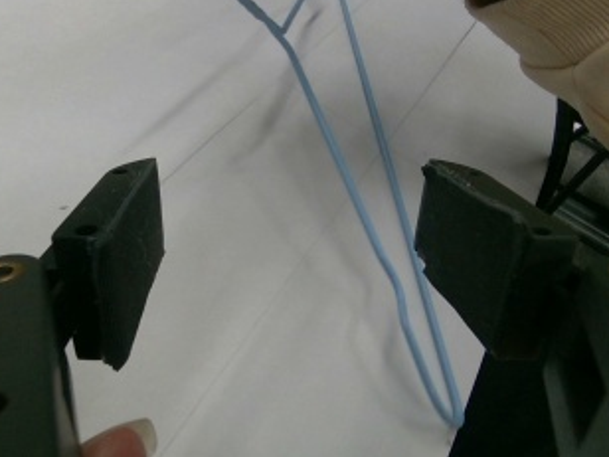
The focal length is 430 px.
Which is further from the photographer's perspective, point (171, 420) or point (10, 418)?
point (171, 420)

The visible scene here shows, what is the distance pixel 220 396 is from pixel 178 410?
19 mm

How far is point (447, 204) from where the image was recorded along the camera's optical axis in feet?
0.344

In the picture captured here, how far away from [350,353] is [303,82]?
0.199 m

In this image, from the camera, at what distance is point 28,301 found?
6.4 cm

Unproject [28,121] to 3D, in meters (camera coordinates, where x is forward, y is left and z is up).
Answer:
(0.239, 0.164, 0.064)

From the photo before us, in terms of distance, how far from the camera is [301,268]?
23.9 centimetres

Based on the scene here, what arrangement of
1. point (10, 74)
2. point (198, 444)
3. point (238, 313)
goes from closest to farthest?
point (198, 444), point (238, 313), point (10, 74)

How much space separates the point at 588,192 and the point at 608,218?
8.4 cm

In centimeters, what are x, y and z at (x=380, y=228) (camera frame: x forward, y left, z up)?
(26.7, -4.5, 0.0)

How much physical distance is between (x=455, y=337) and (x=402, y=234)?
66 millimetres

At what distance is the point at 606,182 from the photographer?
1297 millimetres

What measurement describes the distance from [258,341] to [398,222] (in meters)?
0.118

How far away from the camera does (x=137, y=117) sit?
0.861 feet

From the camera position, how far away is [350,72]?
1.109ft

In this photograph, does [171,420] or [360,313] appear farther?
[360,313]

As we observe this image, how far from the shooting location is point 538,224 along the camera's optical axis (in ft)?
0.275

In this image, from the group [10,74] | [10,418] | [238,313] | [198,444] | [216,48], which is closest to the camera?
[10,418]

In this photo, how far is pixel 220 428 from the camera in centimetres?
18.6

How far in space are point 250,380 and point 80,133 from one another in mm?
174

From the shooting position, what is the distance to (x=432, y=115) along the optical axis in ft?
1.093

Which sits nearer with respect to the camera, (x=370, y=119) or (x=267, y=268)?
(x=267, y=268)

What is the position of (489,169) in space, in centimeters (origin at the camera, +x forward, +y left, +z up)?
(31.9, -13.0, 4.2)
